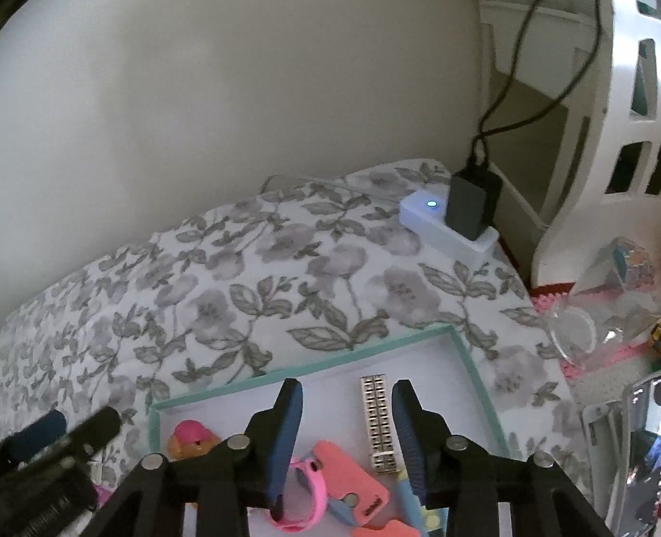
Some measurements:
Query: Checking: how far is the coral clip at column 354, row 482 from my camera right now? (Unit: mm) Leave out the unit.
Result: 165
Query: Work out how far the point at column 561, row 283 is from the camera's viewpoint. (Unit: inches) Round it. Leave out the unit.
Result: 10
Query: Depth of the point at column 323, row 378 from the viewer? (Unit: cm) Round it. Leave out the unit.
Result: 24
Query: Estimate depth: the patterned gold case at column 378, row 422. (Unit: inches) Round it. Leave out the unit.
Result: 8
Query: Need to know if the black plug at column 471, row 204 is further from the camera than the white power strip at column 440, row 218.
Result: No
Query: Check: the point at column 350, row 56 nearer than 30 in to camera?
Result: Yes
